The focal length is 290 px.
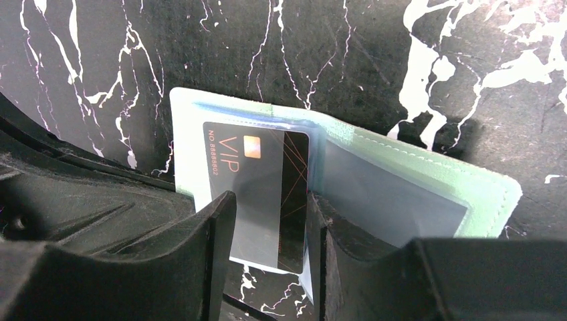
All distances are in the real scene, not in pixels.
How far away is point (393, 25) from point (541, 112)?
61 mm

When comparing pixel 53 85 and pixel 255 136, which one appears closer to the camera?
pixel 255 136

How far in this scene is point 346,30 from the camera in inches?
4.57

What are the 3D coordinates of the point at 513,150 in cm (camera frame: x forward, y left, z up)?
(11.0, -8.8, 0.5)

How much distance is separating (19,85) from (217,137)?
188mm

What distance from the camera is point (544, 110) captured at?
102 millimetres

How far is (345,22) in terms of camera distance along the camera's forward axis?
11.5 centimetres

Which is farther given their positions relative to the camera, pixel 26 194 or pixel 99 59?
pixel 99 59

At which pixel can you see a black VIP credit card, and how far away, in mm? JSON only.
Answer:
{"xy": [257, 174], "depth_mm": 146}

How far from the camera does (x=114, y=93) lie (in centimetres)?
18.2

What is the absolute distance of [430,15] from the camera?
10.3cm

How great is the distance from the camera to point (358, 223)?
0.13 metres

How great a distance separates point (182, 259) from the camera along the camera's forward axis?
69 millimetres

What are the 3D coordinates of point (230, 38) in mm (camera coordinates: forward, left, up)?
(137, 25, 59)

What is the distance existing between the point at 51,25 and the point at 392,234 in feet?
0.76

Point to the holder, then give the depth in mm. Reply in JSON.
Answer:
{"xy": [428, 181], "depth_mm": 117}

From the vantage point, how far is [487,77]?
4.10 inches

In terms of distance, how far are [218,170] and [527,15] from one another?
139mm

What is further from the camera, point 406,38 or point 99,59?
point 99,59
